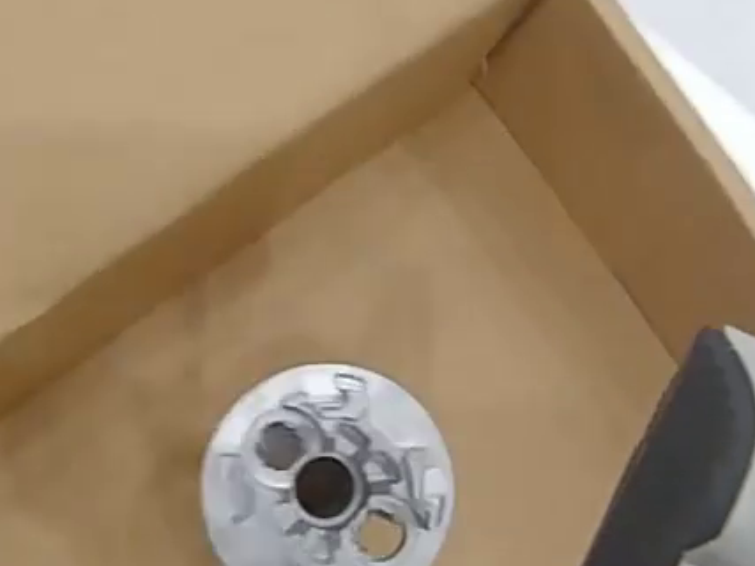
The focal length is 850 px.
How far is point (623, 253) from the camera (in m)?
0.27
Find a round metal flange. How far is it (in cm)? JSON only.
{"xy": [324, 473], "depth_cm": 20.5}
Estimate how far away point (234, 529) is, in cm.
20.0
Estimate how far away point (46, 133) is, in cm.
18.0
